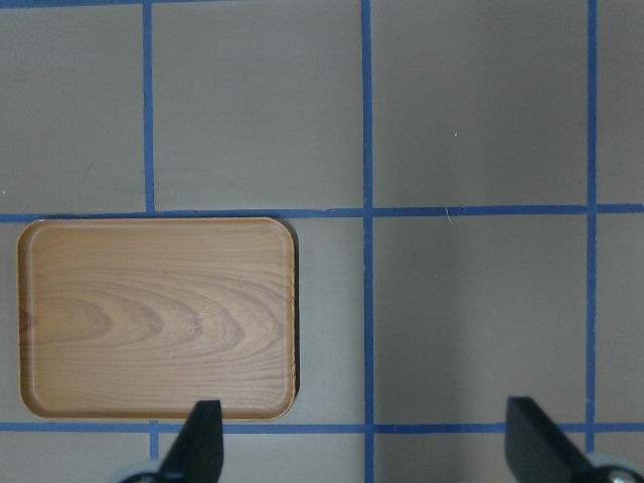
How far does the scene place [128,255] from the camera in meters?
0.523

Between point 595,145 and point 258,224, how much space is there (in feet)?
1.238

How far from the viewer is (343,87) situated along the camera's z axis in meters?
0.514

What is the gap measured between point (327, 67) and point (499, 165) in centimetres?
21.7

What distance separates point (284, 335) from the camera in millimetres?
518

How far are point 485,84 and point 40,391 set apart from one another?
60.4 centimetres

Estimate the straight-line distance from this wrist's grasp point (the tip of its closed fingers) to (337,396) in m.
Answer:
0.377

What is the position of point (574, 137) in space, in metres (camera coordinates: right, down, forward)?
(0.271, -0.115, 0.506)

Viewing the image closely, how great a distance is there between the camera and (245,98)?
517 millimetres

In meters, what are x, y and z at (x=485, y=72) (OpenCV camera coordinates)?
(0.175, -0.185, 0.508)

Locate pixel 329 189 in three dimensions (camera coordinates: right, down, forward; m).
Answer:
(0.005, -0.059, 0.516)

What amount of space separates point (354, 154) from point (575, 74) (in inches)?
9.96

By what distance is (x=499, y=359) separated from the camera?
51.3cm

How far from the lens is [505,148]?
1.668 ft

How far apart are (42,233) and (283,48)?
0.340 metres

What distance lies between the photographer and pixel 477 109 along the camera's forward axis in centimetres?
50.9

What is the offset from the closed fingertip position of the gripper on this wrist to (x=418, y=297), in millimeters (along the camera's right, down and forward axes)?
(90, 2, 354)

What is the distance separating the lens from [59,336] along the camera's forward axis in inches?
20.69

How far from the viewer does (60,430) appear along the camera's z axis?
0.529 m

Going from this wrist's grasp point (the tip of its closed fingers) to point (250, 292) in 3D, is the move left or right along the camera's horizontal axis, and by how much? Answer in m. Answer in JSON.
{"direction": "left", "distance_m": 0.095}

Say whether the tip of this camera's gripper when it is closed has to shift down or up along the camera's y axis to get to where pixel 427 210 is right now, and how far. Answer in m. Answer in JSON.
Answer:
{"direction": "up", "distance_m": 0.093}

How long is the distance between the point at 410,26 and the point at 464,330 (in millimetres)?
338
